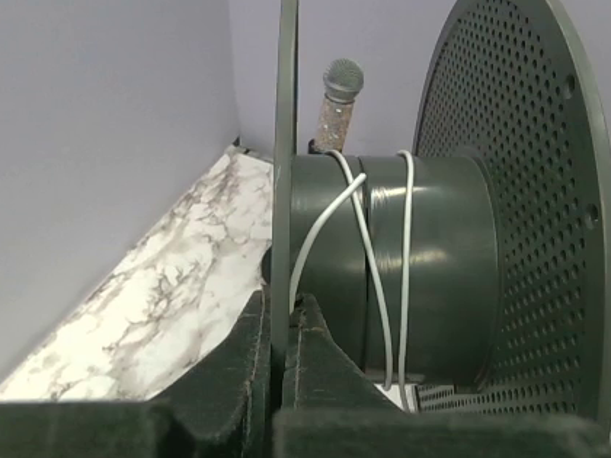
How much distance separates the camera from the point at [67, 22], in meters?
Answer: It's 0.667 meters away.
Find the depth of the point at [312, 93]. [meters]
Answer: Depth: 1.002 meters.
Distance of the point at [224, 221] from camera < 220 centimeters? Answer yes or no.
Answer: yes
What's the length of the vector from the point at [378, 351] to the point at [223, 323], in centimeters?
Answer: Around 68.6 centimeters, point to point.
